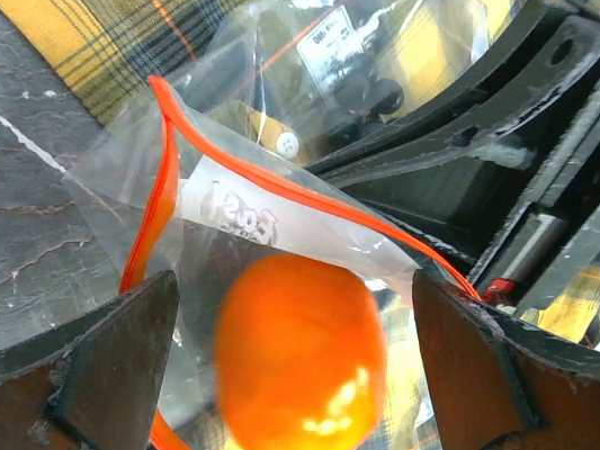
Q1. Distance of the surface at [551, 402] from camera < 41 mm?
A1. no

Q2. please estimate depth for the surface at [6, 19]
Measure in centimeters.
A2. ~13 cm

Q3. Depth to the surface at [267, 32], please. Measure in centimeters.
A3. ~20 cm

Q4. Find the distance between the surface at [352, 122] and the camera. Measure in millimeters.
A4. ~231 mm

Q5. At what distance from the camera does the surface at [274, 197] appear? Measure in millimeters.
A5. ~131 mm

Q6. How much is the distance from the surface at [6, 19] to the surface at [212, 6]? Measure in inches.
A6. ~3 in

